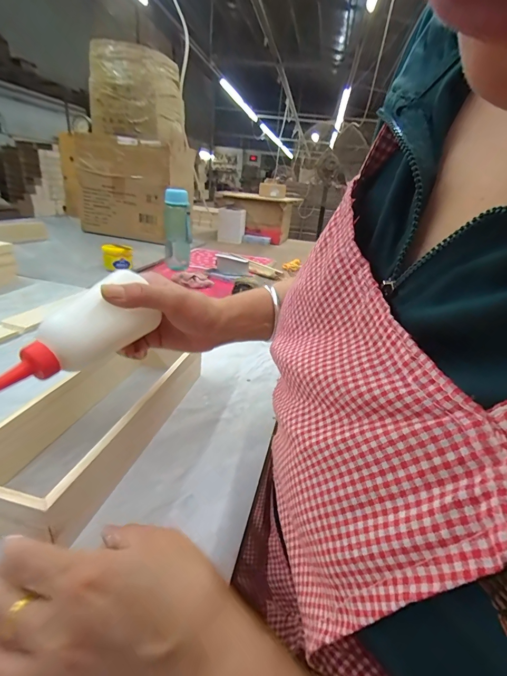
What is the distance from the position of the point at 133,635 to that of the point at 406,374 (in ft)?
0.58

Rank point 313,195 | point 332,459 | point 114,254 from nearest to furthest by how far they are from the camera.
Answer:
1. point 332,459
2. point 114,254
3. point 313,195

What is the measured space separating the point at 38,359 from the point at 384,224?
0.26 meters

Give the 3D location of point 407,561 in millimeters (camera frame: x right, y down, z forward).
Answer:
(49, 71, 107)

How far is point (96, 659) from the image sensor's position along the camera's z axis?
15.8 centimetres

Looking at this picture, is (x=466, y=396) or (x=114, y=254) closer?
(x=466, y=396)

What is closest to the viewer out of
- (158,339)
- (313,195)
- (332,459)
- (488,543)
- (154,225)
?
(488,543)

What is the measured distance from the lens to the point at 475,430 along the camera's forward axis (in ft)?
0.33

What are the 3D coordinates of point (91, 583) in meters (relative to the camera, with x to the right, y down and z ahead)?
(-0.083, 0.126, 0.170)

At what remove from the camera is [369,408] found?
13.5 centimetres

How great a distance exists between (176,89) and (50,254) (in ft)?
3.37

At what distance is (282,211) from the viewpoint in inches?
60.72

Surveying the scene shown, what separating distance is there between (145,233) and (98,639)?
129.3 cm

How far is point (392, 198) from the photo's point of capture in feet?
0.56

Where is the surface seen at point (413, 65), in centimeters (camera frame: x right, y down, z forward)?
(8.0, -13.7, 16.8)

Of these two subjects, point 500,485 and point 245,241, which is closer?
point 500,485

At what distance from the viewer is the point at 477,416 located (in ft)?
0.33

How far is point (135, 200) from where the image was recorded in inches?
48.63

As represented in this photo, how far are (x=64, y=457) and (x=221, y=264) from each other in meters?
0.82

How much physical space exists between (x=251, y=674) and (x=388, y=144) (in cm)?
28.3

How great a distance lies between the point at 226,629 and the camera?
167mm

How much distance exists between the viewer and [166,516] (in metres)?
0.29

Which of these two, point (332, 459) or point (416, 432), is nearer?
point (416, 432)
